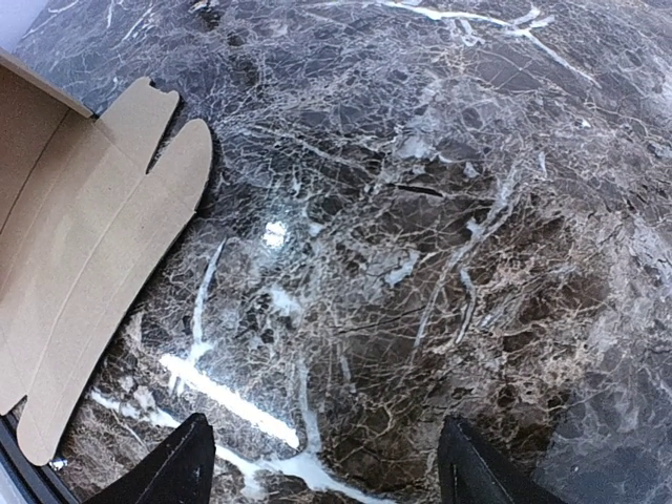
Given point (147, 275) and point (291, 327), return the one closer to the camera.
point (291, 327)

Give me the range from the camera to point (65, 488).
approx. 0.148 metres

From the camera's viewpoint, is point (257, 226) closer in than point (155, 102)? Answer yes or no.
yes

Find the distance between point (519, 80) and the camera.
approx. 0.132 metres

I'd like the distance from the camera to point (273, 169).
approx. 0.153 metres

